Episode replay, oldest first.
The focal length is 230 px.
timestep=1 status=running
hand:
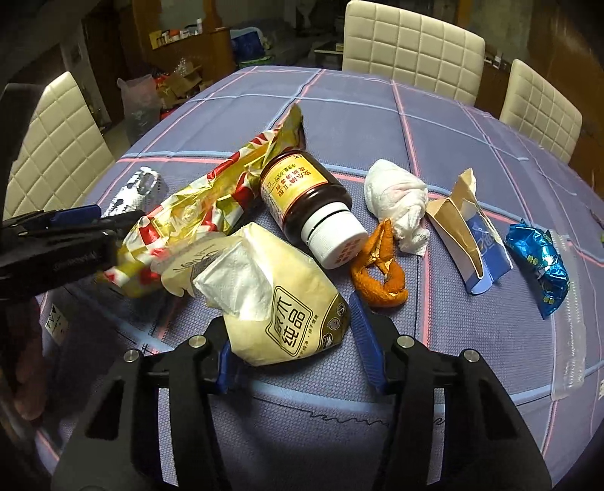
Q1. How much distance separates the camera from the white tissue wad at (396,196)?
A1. Roughly 0.136 metres.

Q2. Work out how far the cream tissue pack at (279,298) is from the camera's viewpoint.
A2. Maybe 0.088 metres.

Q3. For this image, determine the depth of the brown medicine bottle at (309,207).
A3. Approximately 0.115 metres.

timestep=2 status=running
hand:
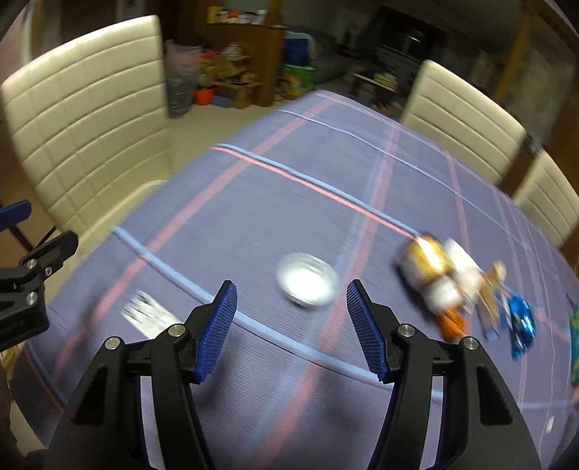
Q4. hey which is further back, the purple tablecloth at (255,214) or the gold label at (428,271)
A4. It would be the purple tablecloth.

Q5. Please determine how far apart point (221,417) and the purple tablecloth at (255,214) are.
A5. It's about 0.175 metres.

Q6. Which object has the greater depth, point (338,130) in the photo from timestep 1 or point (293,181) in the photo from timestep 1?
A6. The farther one is point (338,130) in the photo from timestep 1.

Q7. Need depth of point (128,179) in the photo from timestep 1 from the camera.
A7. I'd say 0.197 metres.

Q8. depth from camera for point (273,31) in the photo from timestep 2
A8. 1.465 metres, roughly.

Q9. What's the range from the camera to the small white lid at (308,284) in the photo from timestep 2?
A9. The depth is 0.178 metres.

